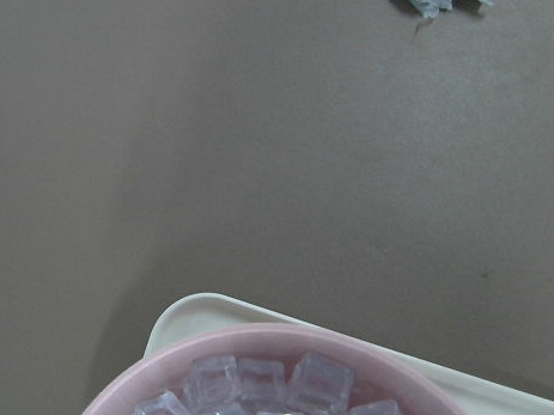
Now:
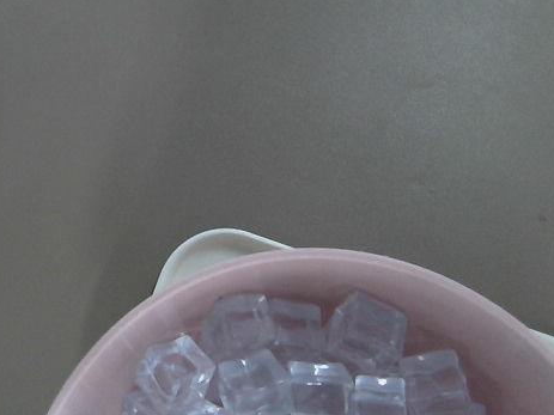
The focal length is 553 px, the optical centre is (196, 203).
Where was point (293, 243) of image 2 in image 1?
[267, 302]
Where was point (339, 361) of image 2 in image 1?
[300, 411]
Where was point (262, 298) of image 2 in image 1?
[232, 359]
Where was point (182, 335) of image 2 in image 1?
[166, 391]
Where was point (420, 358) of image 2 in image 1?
[367, 406]
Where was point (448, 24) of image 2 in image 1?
[396, 104]
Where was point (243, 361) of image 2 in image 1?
[217, 414]
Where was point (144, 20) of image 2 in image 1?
[133, 108]
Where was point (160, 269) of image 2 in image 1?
[152, 328]
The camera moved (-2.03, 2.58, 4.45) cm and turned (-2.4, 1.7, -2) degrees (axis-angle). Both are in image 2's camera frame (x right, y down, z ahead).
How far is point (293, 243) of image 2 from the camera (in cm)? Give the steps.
Match in image 1: (267, 302)
Lens distortion: small
Corrected for the turn = (267, 302) rotated by (2.4, -1.7, 2) degrees = (247, 280)
Shift in x = 247 − 293 = -46 px
Pixels from centre = 247 − 196 = 51 px
Depth = (focal length × move right − pixels from centre × move ahead) ÷ shift = (553 × (-2.03) − 51 × 4.45) ÷ (-46) = (-1122.59 − 226.95) ÷ (-46) = -1349.54 ÷ (-46) = 29.3 cm
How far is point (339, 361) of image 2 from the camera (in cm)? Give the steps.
Match in image 1: (300, 411)
Lens distortion: small
Corrected for the turn = (300, 411) rotated by (2.4, -1.7, 2) degrees = (275, 387)
Shift in x = 275 − 339 = -64 px
Pixels from centre = 275 − 196 = 79 px
Depth = (focal length × move right − pixels from centre × move ahead) ÷ shift = (553 × (-2.03) − 79 × 4.45) ÷ (-64) = (-1122.59 − 351.55) ÷ (-64) = -1474.14 ÷ (-64) = 23.0 cm
